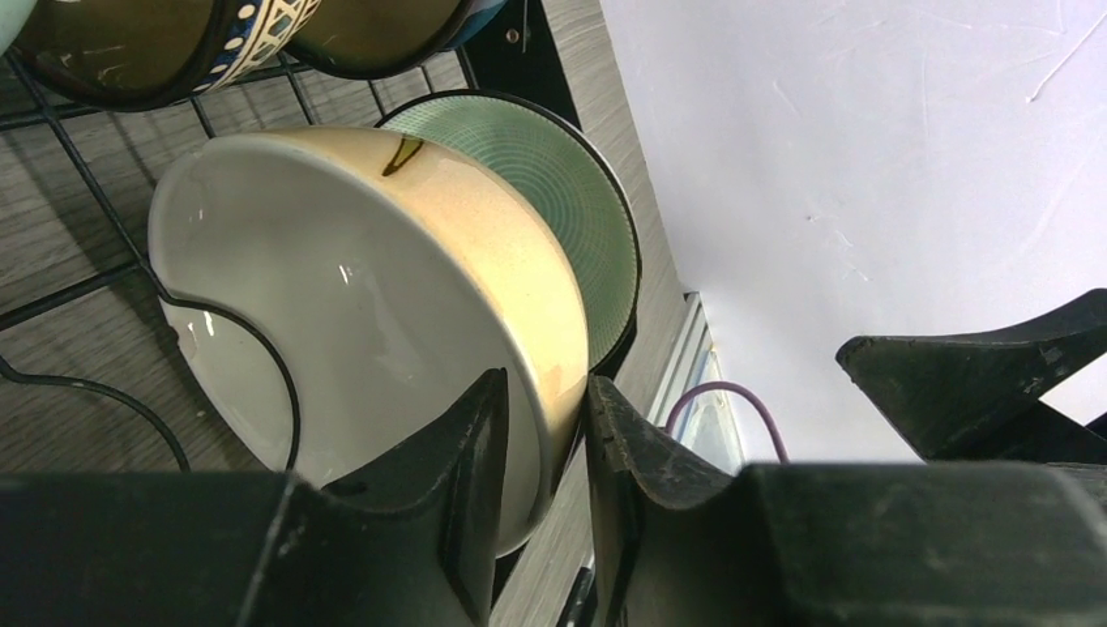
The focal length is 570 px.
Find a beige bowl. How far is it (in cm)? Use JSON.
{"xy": [340, 231], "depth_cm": 14.6}
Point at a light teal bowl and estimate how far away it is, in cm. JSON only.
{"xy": [490, 124], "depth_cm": 17.3}
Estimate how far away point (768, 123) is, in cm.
51.4
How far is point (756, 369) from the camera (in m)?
0.668
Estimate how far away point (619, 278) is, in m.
0.184
